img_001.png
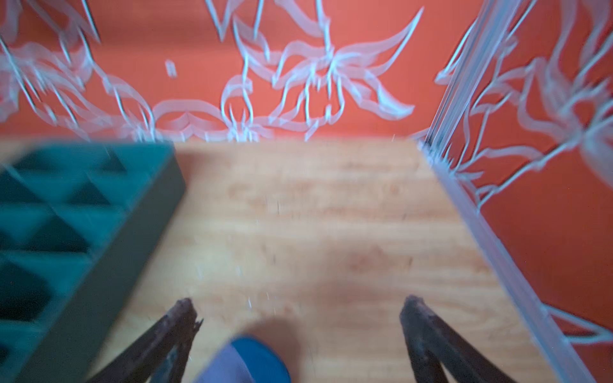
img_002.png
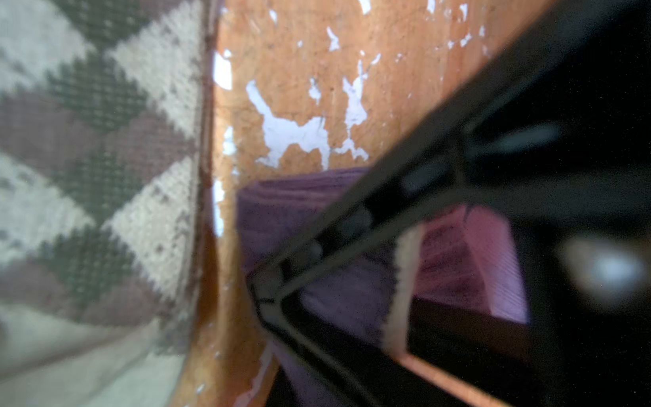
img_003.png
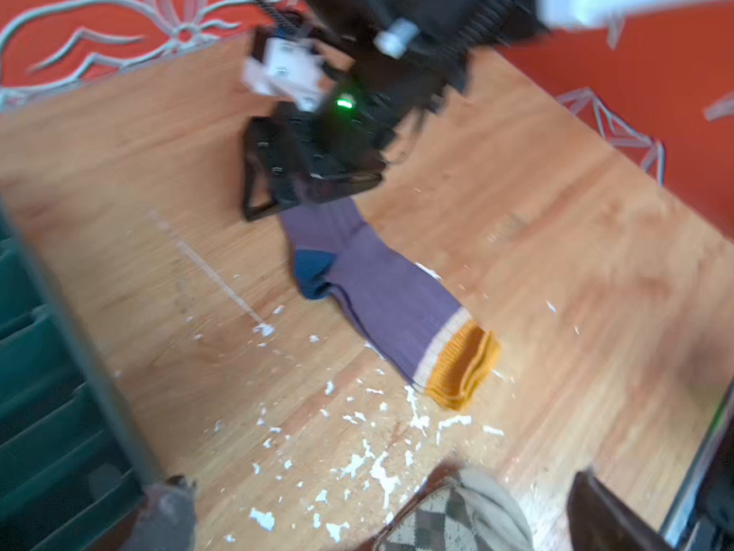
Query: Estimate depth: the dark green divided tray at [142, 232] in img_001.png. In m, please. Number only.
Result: 0.271
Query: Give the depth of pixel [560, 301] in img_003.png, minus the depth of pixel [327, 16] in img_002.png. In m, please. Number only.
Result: 0.332
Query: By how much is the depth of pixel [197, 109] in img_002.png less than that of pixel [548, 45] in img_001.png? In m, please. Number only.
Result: 0.227
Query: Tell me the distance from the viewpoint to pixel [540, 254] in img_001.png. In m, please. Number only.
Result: 0.295
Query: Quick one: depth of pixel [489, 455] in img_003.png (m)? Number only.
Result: 0.326
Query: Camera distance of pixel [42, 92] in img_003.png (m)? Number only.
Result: 0.453
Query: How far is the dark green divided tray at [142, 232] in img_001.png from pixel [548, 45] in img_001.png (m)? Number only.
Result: 0.581
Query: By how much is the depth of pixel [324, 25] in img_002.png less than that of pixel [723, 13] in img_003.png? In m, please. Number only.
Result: 0.379
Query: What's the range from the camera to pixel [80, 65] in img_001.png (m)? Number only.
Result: 0.434
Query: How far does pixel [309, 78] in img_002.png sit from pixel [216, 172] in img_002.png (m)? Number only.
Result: 0.039
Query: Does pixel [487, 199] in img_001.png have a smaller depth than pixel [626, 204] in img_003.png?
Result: yes
